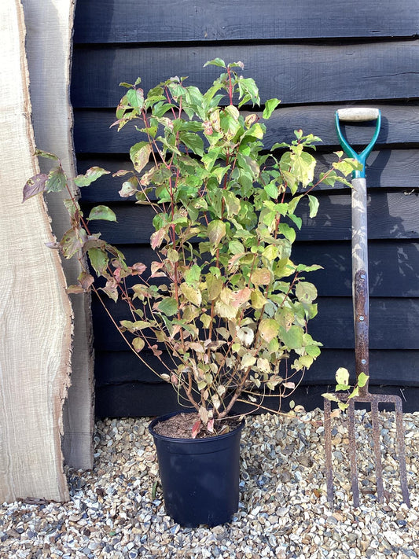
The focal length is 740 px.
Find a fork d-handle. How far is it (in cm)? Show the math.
Pixel: (359, 232)
Edges: (357, 109), (362, 395)
Apparent size = √((362 − 357)² + (395 − 109)²) = 286 px
Real size ≈ 73.2 cm
Depth = focal length × real size ÷ apparent size = 740 × 73.2 ÷ 286 = 189.4 cm
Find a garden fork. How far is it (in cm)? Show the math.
Pixel: (362, 325)
Edges: (352, 108), (358, 504)
Apparent size = √((358 − 352)² + (504 − 108)²) = 396 px
Real size ≈ 101.6 cm
Depth = focal length × real size ÷ apparent size = 740 × 101.6 ÷ 396 = 189.9 cm
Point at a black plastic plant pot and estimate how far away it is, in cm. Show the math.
Pixel: (199, 476)
Edges: (178, 412), (214, 525)
Apparent size = √((214 − 178)² + (525 − 412)²) = 119 px
Real size ≈ 27.8 cm
Depth = focal length × real size ÷ apparent size = 740 × 27.8 ÷ 119 = 172.9 cm
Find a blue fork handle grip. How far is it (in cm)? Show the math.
Pixel: (352, 151)
Edges: (336, 111), (360, 178)
Apparent size = √((360 − 336)² + (178 − 111)²) = 71 px
Real size ≈ 18.5 cm
Depth = focal length × real size ÷ apparent size = 740 × 18.5 ÷ 71 = 192.8 cm
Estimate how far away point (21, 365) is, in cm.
186.0
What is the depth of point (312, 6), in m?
2.04
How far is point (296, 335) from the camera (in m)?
1.68
